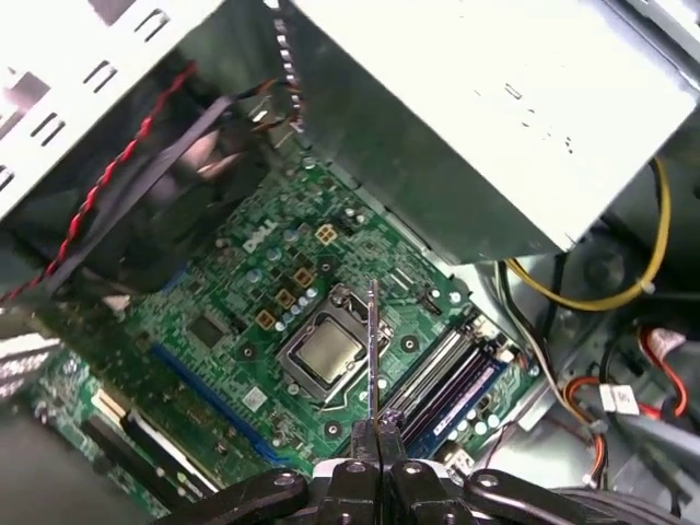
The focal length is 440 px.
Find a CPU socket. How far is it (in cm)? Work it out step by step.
Pixel: (324, 354)
Edge pixels: (300, 384), (365, 307)
Size in the image = √((365 − 300)² + (384 − 307)²) = 101 px
Actual size ≈ 6.5 cm
Distance from the camera = focal length × actual size ÷ size in the image = 440 × 6.5 ÷ 101 = 28.3 cm
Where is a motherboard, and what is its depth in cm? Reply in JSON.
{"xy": [238, 363], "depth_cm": 28.3}
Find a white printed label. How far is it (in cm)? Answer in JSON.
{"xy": [618, 399], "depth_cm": 21.7}
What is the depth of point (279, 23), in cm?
17.0
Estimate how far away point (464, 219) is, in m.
0.200
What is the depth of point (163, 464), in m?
0.211
